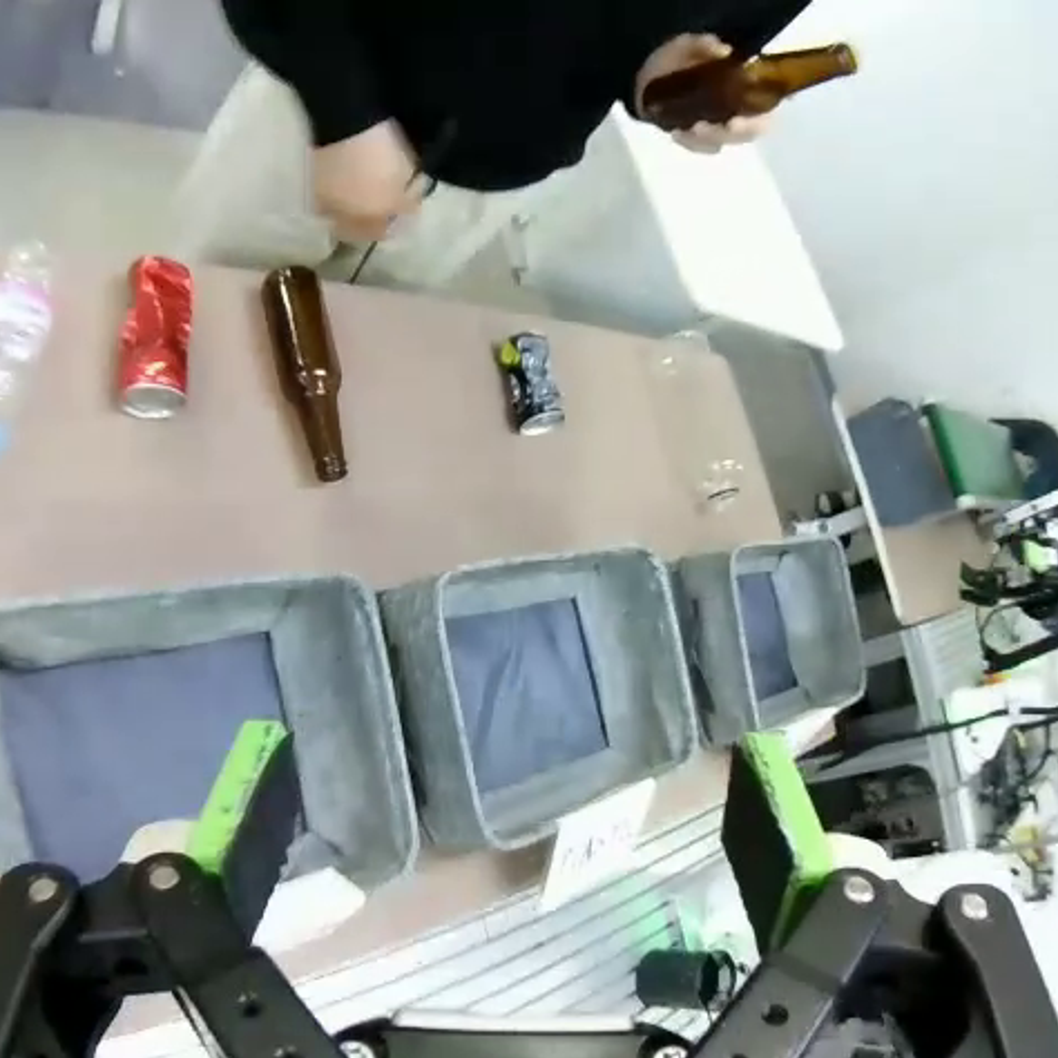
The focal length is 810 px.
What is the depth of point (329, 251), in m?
0.886
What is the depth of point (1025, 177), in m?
2.354
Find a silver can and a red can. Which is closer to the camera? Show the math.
Silver can: at (525, 380), depth ≈ 84.0 cm
Red can: at (157, 335), depth ≈ 57.8 cm
Depths: 57.8 < 84.0
Closer to the camera: red can
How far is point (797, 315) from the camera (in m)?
1.466
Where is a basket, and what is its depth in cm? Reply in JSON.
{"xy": [831, 628], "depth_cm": 101.9}
